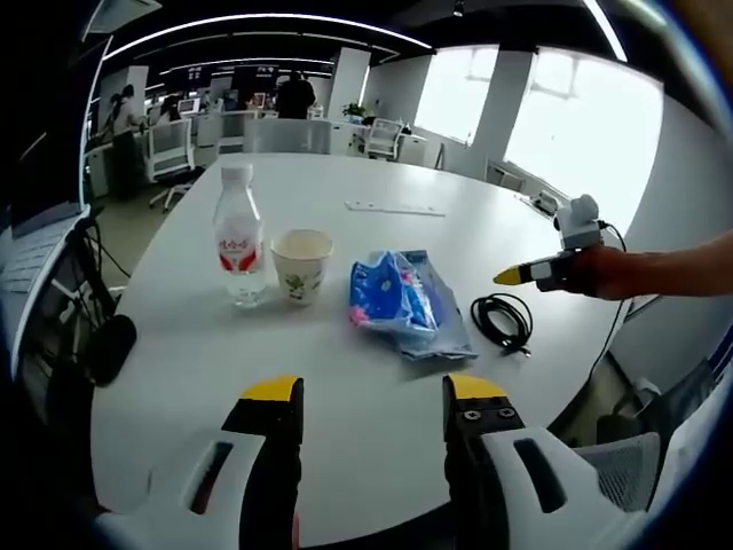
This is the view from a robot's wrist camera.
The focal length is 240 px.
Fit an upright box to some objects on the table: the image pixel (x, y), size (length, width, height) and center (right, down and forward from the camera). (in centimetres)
1. blue plastic package: [387, 293]; [16.1, 10.8, 4.9]; [3.2, 1.9, 32.7] cm

